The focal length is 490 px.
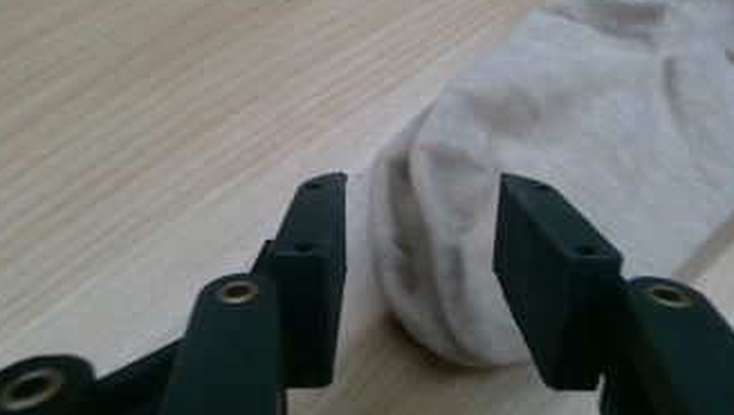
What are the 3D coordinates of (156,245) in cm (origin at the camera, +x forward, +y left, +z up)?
(14.1, 6.1, -1.1)

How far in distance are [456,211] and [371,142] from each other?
0.055 m

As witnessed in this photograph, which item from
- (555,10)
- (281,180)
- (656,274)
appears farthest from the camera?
(555,10)

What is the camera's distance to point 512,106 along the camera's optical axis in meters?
0.140

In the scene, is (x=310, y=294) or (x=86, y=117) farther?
(x=86, y=117)

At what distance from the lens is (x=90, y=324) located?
0.429 ft

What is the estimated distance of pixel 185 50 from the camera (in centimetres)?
17.8

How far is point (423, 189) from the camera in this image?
0.344 feet

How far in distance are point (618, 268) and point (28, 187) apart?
16.3 cm

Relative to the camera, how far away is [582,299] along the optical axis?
7.2cm

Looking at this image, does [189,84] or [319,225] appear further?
[189,84]

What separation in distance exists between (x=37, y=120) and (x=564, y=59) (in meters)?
0.179

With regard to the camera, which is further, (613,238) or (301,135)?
(301,135)

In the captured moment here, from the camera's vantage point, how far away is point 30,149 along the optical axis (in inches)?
6.22

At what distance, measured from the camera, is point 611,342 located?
0.070 meters

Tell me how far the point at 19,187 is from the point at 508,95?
151 mm

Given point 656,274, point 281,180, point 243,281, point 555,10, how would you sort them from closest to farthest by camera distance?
1. point 243,281
2. point 656,274
3. point 281,180
4. point 555,10

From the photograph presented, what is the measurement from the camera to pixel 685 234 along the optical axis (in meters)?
0.138

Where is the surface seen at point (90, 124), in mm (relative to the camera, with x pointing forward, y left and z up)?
(162, 92, 28)

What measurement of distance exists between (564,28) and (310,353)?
0.498ft

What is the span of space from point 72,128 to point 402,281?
0.126m

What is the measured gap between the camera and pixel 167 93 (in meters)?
0.169

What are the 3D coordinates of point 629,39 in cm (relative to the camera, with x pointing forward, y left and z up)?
(17.0, -9.4, 6.0)
